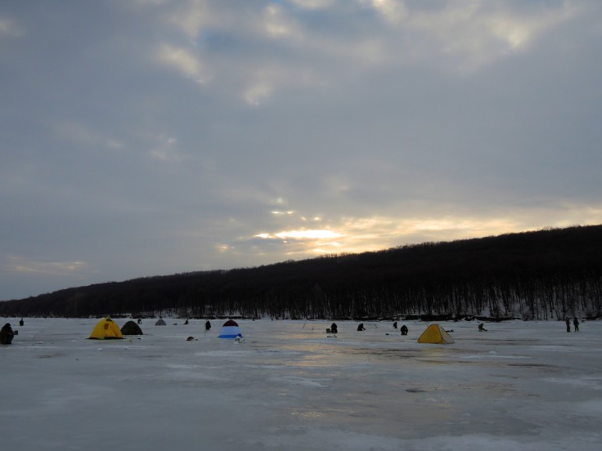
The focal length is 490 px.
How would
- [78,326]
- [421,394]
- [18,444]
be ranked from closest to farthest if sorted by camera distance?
[18,444], [421,394], [78,326]

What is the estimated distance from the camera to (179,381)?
1293cm

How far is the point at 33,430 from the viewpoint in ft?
24.4

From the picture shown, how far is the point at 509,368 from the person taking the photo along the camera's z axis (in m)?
16.2

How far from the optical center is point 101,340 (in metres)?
30.1

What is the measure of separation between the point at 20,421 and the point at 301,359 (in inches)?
488

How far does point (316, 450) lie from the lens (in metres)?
6.51

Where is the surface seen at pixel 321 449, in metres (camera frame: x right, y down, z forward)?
(0.26, 2.90, 6.54)

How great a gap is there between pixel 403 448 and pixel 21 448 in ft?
16.1

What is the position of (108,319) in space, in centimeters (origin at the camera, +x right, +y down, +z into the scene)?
(-1222, 601, 3160)

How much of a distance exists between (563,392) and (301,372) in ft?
23.0

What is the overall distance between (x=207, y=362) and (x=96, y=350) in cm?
729

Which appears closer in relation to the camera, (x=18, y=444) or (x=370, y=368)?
(x=18, y=444)

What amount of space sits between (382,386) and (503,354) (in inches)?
485

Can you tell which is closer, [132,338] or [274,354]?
[274,354]

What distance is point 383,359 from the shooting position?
19.2 meters

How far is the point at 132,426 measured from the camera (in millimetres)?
7753

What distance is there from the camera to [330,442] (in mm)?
6909

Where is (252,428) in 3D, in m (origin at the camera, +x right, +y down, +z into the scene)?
(-0.75, 3.11, 7.72)

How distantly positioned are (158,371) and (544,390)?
10.5 metres

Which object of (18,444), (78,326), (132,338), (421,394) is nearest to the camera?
(18,444)

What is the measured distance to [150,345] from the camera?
88.1 ft

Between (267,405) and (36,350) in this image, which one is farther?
(36,350)
